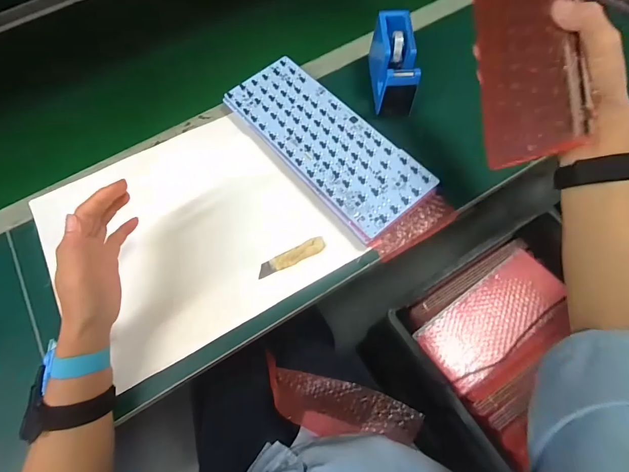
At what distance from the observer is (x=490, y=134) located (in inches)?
15.64

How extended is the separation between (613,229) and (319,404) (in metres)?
0.423

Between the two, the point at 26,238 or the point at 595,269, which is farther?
the point at 26,238

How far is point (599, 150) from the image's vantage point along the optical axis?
333 mm

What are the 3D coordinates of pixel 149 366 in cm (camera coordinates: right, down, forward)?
(-19.2, 15.1, 39.7)

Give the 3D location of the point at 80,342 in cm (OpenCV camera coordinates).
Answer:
(-22.3, 10.1, 32.3)

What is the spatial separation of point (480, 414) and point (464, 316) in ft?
0.586

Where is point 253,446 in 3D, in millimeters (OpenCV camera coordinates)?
(-98, 334, 555)

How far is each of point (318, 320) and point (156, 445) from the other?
57.5cm

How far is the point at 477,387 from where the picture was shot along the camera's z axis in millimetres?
680

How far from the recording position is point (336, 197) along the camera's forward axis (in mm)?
449

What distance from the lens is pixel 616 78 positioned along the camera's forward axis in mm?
313

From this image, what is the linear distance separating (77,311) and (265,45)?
801 millimetres

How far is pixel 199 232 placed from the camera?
47.1 cm

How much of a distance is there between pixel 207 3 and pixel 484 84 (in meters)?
0.701

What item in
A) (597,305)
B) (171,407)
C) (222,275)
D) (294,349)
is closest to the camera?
(597,305)

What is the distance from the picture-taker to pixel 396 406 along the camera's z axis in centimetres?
49.5

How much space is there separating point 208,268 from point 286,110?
25.1cm

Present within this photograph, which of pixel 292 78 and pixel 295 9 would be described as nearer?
pixel 292 78

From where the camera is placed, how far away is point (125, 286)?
1.352 ft

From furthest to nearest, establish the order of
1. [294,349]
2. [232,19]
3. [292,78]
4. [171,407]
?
[171,407] > [232,19] > [294,349] > [292,78]

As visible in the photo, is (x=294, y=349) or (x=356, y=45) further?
(x=294, y=349)

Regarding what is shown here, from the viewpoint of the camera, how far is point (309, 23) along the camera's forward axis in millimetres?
893
